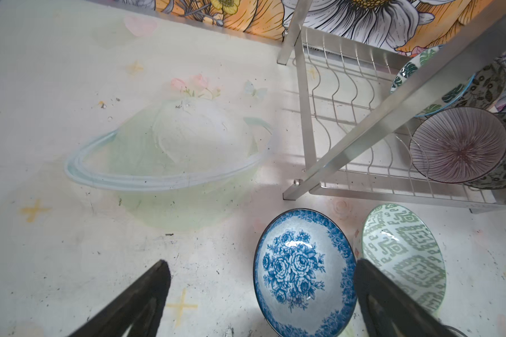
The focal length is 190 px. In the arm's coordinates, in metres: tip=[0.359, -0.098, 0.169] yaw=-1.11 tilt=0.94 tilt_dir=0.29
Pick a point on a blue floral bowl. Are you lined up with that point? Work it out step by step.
Blue floral bowl: pixel (305, 261)
Going straight down, the gripper lands at: (231, 268)
Error right in the image: about 0.094 m
Error up in the image: about 0.007 m
Image right, in the arm's axes = (cos(yaw), sin(yaw)) = (cos(-1.11), sin(-1.11)) = (0.445, -0.896)
Image up, in the arm's axes = (-sin(yaw), cos(yaw)) = (0.896, 0.445)
Move = error right * image right + error up * image up = 0.094 * (0.445, -0.896) + 0.007 * (0.896, 0.445) = (0.048, -0.081) m
Goal = tip + move = (0.359, -0.098) + (0.048, -0.081) = (0.407, -0.179) m
Length of the move = sqrt(0.048^2 + (-0.081)^2) = 0.094 m
Lined up (within 0.02 m)? 0.094 >= 0.02, so no
